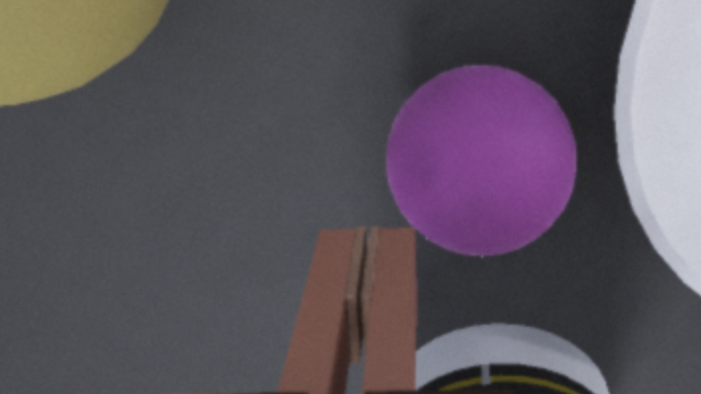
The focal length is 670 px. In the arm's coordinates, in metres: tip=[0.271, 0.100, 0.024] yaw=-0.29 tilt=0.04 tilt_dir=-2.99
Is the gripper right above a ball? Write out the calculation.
Ball: at (482, 161)
Spot straight below the gripper: (391, 139)
Error right in the image ≈ 0.020 m
Error up in the image ≈ 0.012 m (measured in the arm's xy plane; from this camera angle, the point appears below the landing spot)
Image right, in the arm's axes = (cos(yaw), sin(yaw)) = (cos(-0.29), sin(-0.29)) = (0.958, -0.286)
Image up, in the arm's axes = (-sin(yaw), cos(yaw)) = (0.286, 0.958)
Move = error right × image right + error up × image up = 0.020 × (0.958, -0.286) + 0.012 × (0.286, 0.958) = (0.023, 0.006) m
Target = tip + move = (0.271, 0.100) + (0.023, 0.006) = (0.294, 0.106) m
Distance to move = √(0.023² + 0.006²) = 0.024 m
Lined up (within 0.02 m)? 0.024 ≥ 0.02, so no
